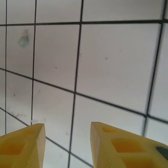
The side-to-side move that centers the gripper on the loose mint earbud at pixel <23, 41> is 8cm left.
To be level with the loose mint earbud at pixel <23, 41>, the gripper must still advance 23cm.
